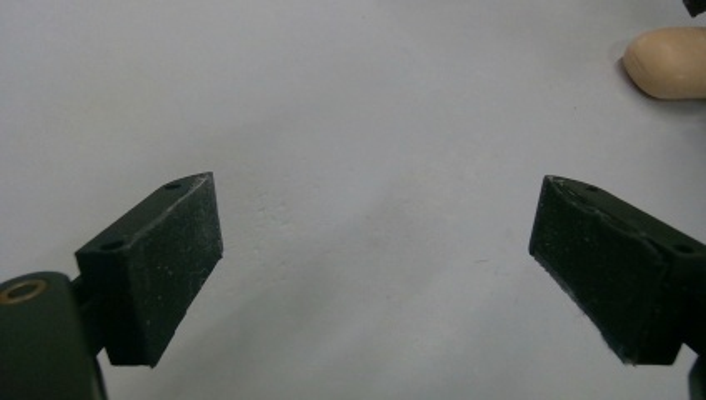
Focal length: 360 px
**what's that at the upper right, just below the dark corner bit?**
a rounded, tan object, partly cut off

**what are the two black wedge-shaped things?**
the gripper's fingers

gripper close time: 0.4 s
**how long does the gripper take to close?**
0.4 s

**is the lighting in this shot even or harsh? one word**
even

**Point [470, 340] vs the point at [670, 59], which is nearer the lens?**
point [470, 340]

